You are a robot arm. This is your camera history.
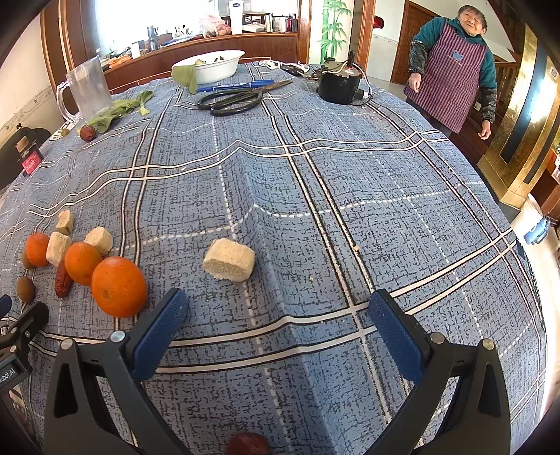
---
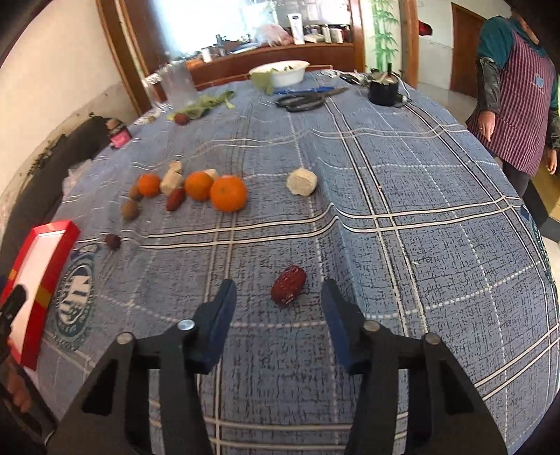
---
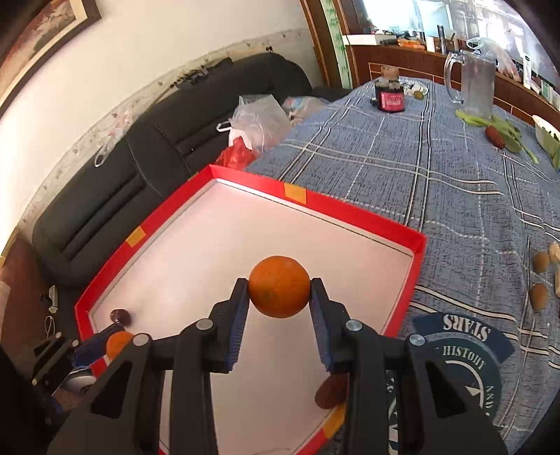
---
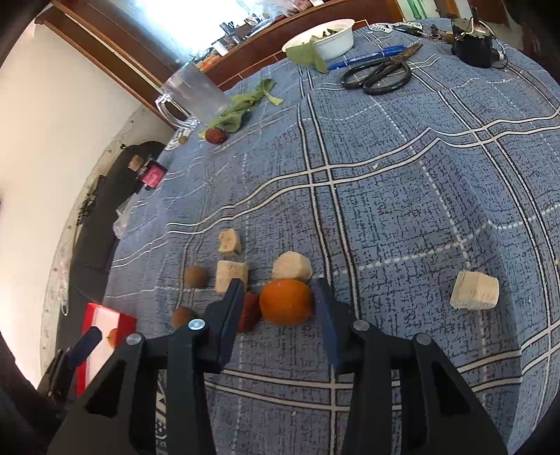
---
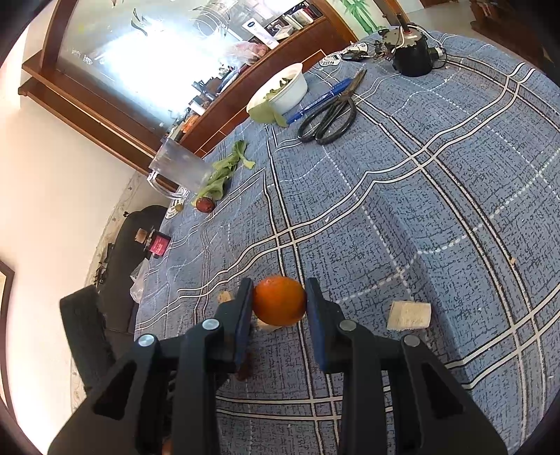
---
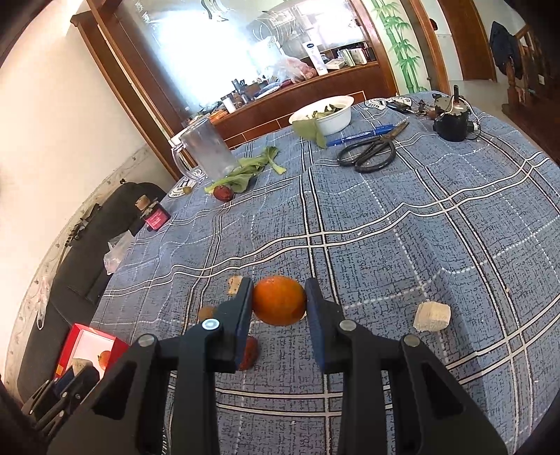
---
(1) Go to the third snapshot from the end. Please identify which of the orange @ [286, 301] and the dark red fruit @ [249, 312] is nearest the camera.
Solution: the orange
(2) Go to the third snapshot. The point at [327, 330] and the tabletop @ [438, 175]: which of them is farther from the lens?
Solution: the tabletop @ [438, 175]
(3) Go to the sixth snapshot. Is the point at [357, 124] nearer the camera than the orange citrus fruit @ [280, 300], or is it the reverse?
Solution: the orange citrus fruit @ [280, 300]
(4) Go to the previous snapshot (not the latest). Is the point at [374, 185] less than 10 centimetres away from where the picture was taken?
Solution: no
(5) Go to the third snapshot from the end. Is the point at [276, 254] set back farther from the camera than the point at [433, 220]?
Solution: yes
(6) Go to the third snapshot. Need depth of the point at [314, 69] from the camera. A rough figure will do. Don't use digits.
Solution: one hundred twenty-three centimetres
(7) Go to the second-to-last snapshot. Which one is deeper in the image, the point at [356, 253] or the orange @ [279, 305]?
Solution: the point at [356, 253]
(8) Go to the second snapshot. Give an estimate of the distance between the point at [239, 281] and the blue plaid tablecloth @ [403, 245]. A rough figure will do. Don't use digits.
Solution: thirteen centimetres
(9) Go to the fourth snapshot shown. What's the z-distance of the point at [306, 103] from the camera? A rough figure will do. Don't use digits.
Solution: twenty-two centimetres
